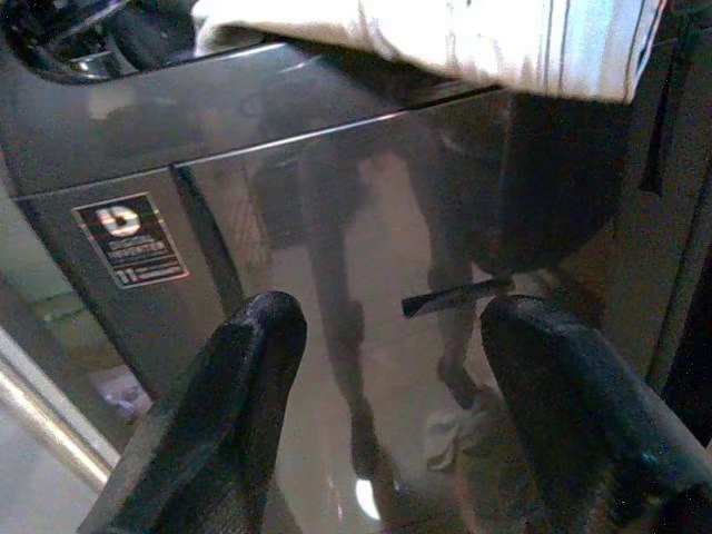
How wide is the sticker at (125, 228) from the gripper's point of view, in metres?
About 0.044 metres
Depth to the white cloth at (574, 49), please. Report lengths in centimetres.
About 16.8 centimetres
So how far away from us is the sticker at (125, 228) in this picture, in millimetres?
About 259 millimetres
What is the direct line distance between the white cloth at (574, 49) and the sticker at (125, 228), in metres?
About 0.241 metres
